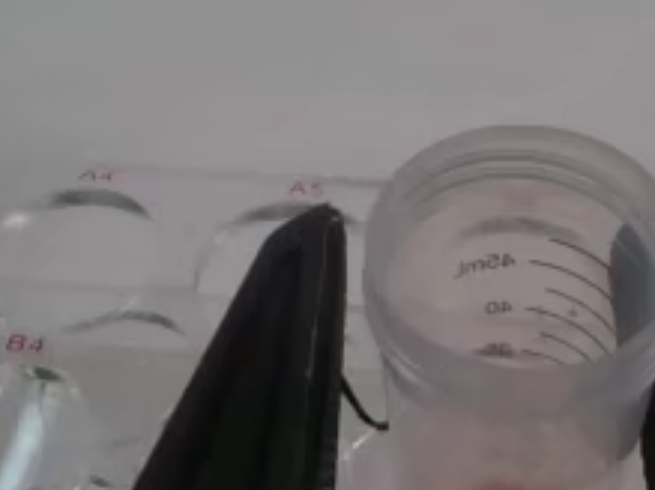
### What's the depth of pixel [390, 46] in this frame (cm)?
Roughly 29.3 cm

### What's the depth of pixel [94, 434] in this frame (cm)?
Roughly 20.9 cm

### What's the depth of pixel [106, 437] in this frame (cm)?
Roughly 20.9 cm

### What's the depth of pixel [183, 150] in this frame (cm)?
Roughly 27.0 cm

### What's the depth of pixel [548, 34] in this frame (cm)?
Roughly 29.2 cm

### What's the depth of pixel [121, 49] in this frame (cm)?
Roughly 30.0 cm

